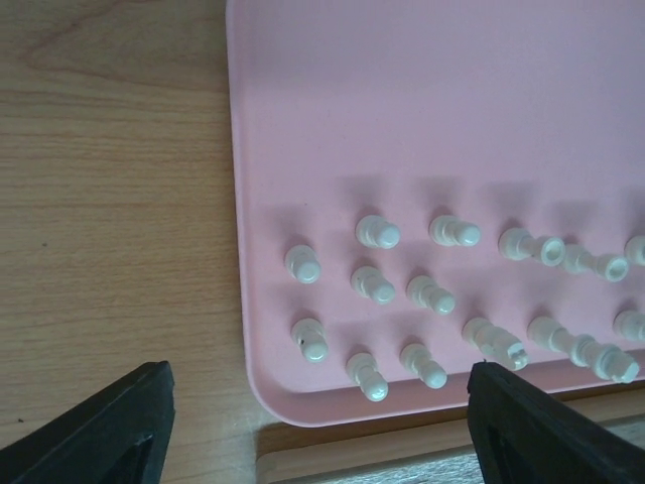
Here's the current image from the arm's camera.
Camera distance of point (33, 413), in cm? It's roughly 18.0 centimetres from the lens.
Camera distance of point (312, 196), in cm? It's roughly 18.9 centimetres from the lens.
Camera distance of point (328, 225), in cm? It's roughly 19.2 centimetres from the lens.
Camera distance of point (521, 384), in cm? It's roughly 7.7 centimetres from the lens.
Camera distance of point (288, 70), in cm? It's roughly 17.9 centimetres from the lens.
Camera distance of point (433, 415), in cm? It's roughly 22.1 centimetres from the lens.
